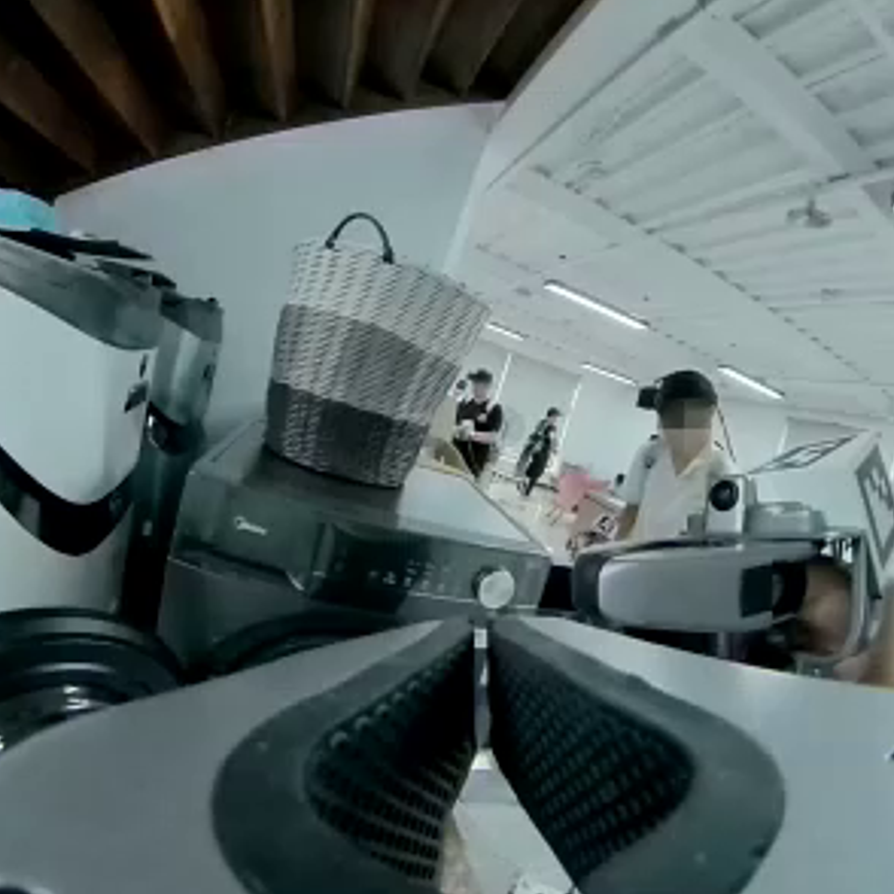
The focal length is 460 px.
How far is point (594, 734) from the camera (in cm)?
6.3
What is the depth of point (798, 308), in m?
3.24
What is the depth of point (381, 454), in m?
0.85
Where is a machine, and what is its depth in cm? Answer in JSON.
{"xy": [47, 421], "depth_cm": 57.7}
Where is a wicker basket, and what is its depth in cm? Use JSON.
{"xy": [378, 332], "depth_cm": 78.8}
